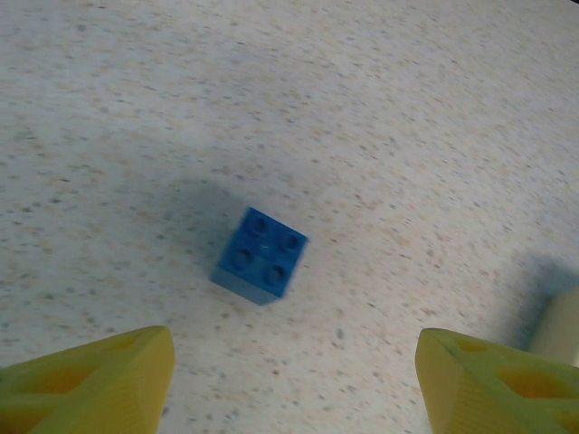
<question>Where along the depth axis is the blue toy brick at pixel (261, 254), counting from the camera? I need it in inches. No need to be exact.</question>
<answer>6 inches</answer>
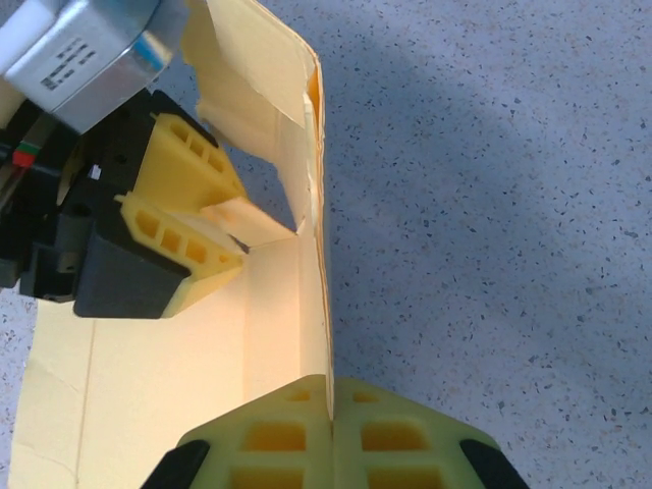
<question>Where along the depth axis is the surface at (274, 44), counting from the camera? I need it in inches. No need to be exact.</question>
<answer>4 inches</answer>
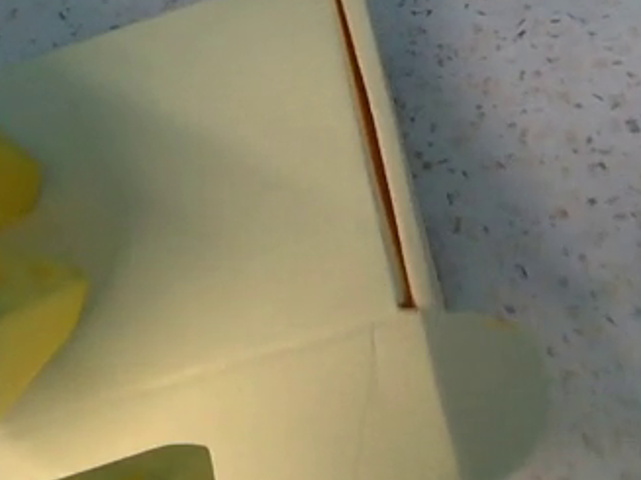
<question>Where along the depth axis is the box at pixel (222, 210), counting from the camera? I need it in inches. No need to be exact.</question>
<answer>7 inches</answer>
